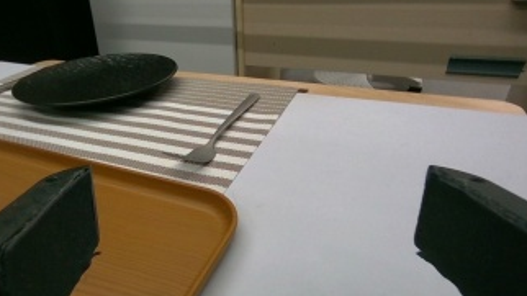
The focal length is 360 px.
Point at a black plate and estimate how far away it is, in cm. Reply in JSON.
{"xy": [97, 79], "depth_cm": 49.2}
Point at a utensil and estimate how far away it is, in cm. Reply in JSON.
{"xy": [203, 152], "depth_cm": 31.4}
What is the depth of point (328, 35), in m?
1.368
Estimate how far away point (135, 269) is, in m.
0.199
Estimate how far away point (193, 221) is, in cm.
23.2
